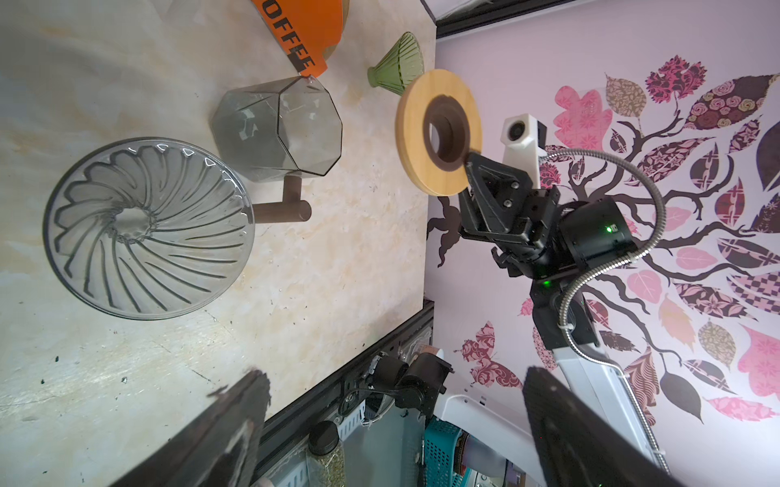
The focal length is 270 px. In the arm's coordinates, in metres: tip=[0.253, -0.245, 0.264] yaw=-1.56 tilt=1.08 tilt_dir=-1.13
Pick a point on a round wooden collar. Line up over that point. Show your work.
Round wooden collar: pixel (437, 100)
Going straight down, the gripper lands at: (162, 302)
Error right in the picture ≈ 0.149 m
Error up in the picture ≈ 0.142 m
Picture right, in the arm's axes = (cos(yaw), sin(yaw)) = (cos(-1.56), sin(-1.56)) = (0.011, -1.000)
Picture up, in the arm's axes = (-sin(yaw), cos(yaw)) = (1.000, 0.011)
Move = error right · picture right + error up · picture up = 0.149 · (0.011, -1.000) + 0.142 · (1.000, 0.011) = (0.144, -0.147) m
Goal = tip + move = (0.253, -0.245) + (0.144, -0.147) = (0.397, -0.392) m
Length of the move = √(0.144² + (-0.147)²) = 0.206 m
Already lined up (within 0.02 m)? 0.206 ≥ 0.02, so no
